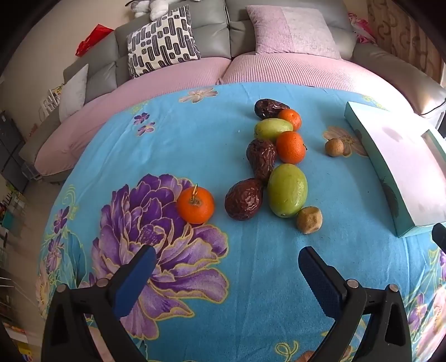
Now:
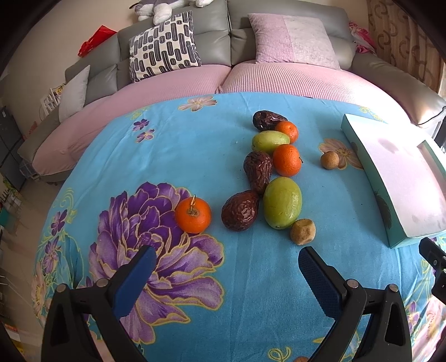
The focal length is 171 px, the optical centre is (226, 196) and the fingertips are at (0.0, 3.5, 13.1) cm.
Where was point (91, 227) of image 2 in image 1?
[93, 222]
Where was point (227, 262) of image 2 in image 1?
[231, 252]
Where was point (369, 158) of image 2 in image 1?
[374, 146]
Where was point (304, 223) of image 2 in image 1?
[310, 211]
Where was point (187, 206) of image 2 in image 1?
[189, 196]
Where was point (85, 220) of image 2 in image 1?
[87, 215]
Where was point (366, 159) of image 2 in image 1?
[372, 147]
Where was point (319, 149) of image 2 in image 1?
[323, 137]
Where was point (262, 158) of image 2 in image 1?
[265, 145]
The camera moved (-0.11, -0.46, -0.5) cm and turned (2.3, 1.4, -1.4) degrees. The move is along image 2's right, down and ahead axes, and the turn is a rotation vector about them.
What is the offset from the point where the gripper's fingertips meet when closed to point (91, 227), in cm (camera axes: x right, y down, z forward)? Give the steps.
Same point in image 1: (93, 222)
Lens distortion: too large to triangulate
Depth by eye ~ 18.5 cm
Right of the camera ~ -19.0 cm
Down from the camera ~ 4.4 cm
Offset = (right, down, depth) - fingertips = (-19.0, 4.4, 18.5) - (0.0, 3.5, 13.1) = (-19.0, 0.9, 5.4) cm
Between the fingers? no
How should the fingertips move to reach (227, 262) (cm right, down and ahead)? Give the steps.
Same point in image 1: (231, 252)
Lens distortion: small
Corrected for the turn = (231, 252) rotated by (-2.3, -1.4, 1.4) degrees = (225, 260)
Shift in x = 225 - 227 = -2 px, too small to triangulate
Depth by eye ~ 14.9 cm
Right of the camera ~ 0.1 cm
Down from the camera ~ 6.0 cm
Offset = (right, down, depth) - fingertips = (0.1, 6.0, 14.9) - (0.0, 3.5, 13.1) = (0.1, 2.5, 1.8) cm
Between the fingers? no
